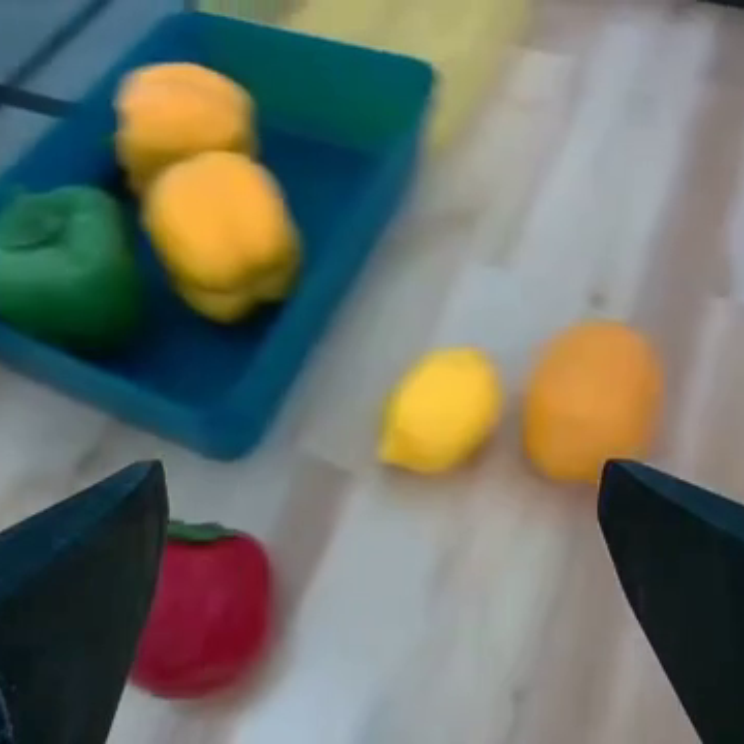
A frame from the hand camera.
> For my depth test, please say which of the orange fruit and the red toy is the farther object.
It would be the orange fruit.
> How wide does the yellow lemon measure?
4.9 centimetres wide.
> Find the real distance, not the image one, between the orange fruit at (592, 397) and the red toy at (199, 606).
~17.7 centimetres
